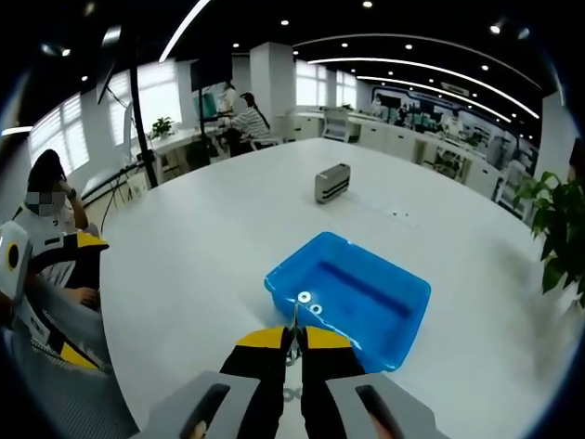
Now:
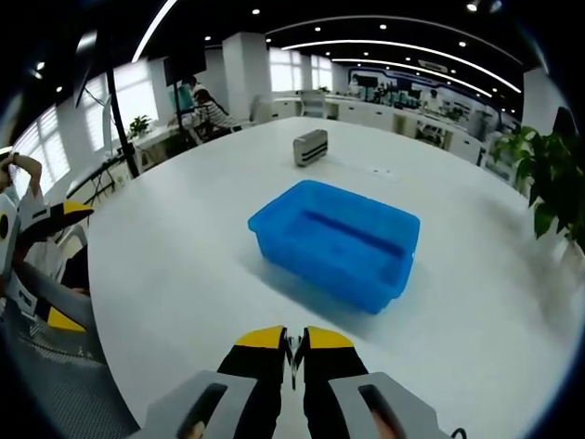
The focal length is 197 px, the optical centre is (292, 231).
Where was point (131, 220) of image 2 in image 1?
[145, 239]
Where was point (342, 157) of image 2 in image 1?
[362, 194]
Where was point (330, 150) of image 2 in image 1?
[351, 186]
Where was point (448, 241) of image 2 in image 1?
[456, 299]
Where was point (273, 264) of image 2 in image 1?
[285, 317]
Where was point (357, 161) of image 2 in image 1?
[377, 201]
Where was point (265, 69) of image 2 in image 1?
[290, 81]
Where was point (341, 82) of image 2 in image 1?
[364, 100]
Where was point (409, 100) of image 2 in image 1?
[430, 123]
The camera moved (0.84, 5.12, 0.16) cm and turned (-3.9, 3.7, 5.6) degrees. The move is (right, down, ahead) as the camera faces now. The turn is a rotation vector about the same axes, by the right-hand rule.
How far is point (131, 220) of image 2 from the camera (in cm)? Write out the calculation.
Match in image 1: (145, 239)
Lens distortion: too large to triangulate
Depth ~ 31.6 cm
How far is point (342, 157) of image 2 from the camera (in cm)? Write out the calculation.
Match in image 1: (362, 194)
Lens distortion: too large to triangulate
Depth ~ 47.8 cm
